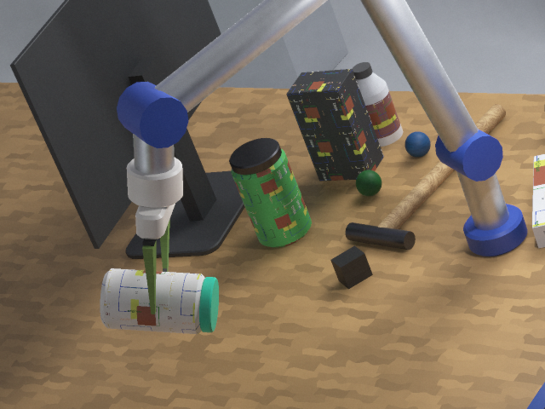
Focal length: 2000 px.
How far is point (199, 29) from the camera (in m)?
3.20
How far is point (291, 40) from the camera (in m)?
4.97
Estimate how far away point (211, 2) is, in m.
5.00
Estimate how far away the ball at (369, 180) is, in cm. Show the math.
Real span ≈ 3.7 cm
Edges: (369, 170), (369, 195)
Span in the image = 195 − 170 = 25 px
Distance from the camera = focal length × real span ÷ span in the image = 2000 × 3.7 ÷ 25 = 296.0 cm
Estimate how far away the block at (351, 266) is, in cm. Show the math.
Real span ≈ 4.9 cm
Edges: (337, 275), (366, 258)
Span in the image = √((366 − 337)² + (275 − 258)²) = 34 px
Distance from the camera = focal length × real span ÷ span in the image = 2000 × 4.9 ÷ 34 = 288.2 cm
